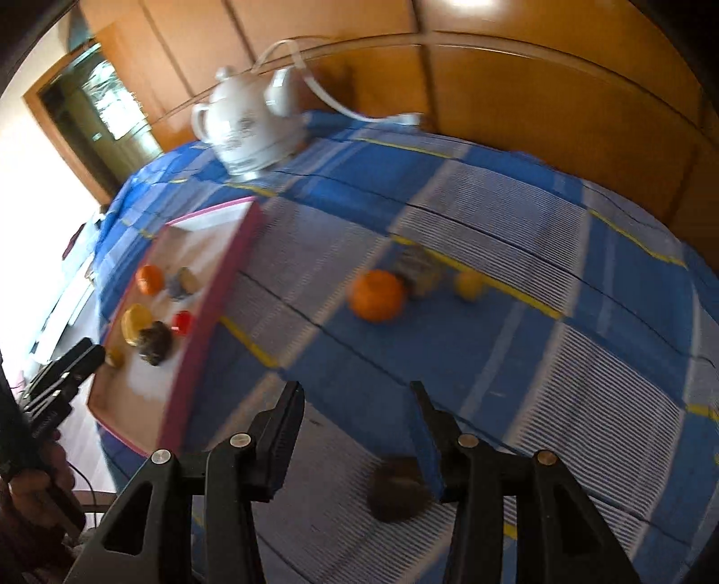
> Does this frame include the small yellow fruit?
Yes
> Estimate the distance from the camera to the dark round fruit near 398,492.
It's about 5.1 in away.
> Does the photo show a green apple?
No
